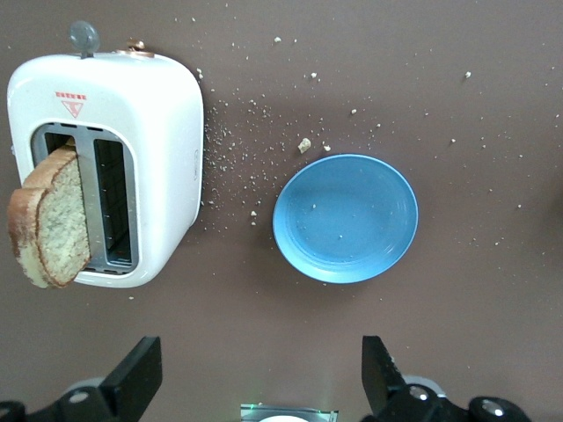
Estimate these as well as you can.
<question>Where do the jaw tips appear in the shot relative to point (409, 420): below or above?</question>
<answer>above</answer>
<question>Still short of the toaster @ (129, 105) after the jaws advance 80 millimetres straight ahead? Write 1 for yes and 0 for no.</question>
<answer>1</answer>
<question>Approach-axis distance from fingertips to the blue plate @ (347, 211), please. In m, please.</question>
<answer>0.32 metres</answer>
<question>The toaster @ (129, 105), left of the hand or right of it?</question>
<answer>left</answer>
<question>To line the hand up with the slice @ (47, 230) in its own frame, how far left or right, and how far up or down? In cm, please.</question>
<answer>left 18 centimetres, up 4 centimetres</answer>
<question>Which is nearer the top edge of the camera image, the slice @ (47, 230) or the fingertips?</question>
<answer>the slice @ (47, 230)</answer>
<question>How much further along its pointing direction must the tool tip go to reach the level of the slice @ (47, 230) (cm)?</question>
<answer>11 centimetres</answer>
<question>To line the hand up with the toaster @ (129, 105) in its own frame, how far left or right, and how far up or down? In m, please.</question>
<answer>left 0.11 metres, up 0.14 metres</answer>
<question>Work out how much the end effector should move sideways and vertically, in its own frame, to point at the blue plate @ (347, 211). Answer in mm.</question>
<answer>right 98 millimetres, up 39 millimetres</answer>
